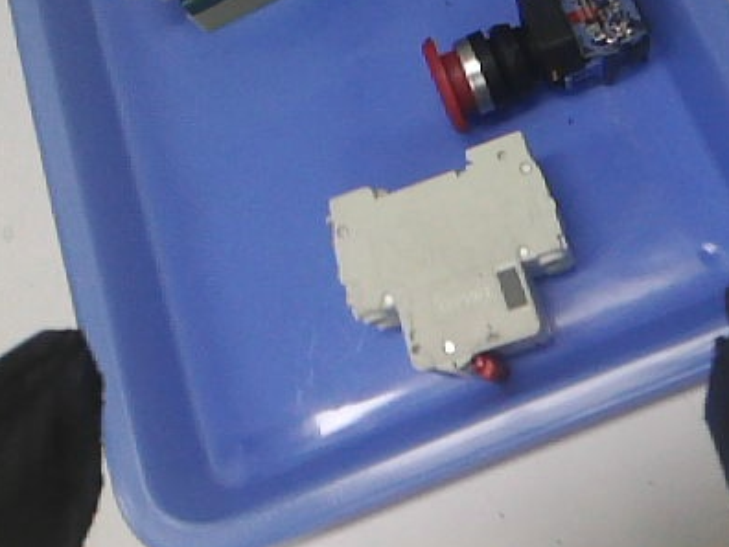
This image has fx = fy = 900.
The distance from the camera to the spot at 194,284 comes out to 15 in.
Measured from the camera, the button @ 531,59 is 13 in away.
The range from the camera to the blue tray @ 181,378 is 14 in.
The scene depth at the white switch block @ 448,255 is 12 in.
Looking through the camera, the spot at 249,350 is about 14 in away.
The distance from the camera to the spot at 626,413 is 12 in.
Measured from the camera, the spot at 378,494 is 12 in away.
